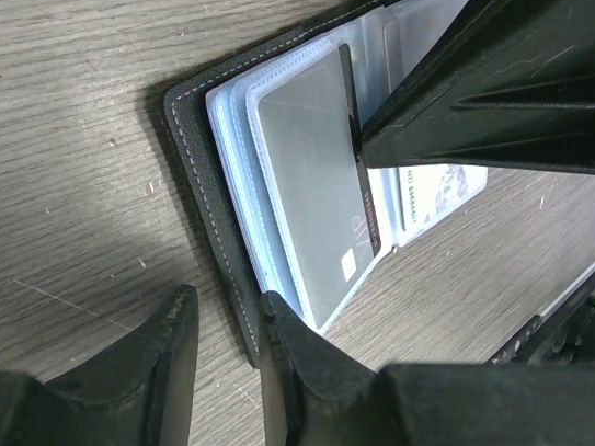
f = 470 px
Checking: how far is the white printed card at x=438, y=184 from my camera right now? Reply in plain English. From the viewpoint of this photo, the white printed card at x=438, y=184 is 21.0 cm away.
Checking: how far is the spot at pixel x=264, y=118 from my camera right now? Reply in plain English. From the viewpoint of this photo, the spot at pixel x=264, y=118 is 13.6 cm away.
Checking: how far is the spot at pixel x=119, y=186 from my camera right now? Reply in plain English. From the viewpoint of this photo, the spot at pixel x=119, y=186 is 12.3 cm away.
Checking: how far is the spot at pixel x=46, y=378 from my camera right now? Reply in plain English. From the viewpoint of this photo, the spot at pixel x=46, y=378 is 11.9 cm away.
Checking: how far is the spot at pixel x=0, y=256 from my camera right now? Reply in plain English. From the viewpoint of this photo, the spot at pixel x=0, y=256 is 10.5 cm away.
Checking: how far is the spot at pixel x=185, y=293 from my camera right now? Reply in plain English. From the viewpoint of this photo, the spot at pixel x=185, y=293 is 13.2 cm away.
